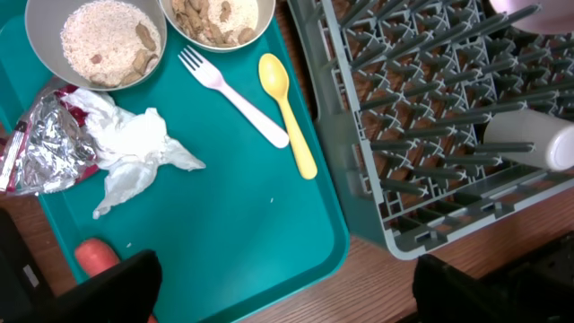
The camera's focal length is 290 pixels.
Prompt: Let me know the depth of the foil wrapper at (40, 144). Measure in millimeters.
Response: 274 mm or so.

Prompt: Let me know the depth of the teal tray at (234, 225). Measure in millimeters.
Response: 354 mm or so.

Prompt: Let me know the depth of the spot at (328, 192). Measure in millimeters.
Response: 369 mm or so.

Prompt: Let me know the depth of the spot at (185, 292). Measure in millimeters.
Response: 343 mm or so.

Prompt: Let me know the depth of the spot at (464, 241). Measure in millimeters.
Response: 434 mm or so.

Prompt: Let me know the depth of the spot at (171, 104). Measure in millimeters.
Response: 332 mm or so.

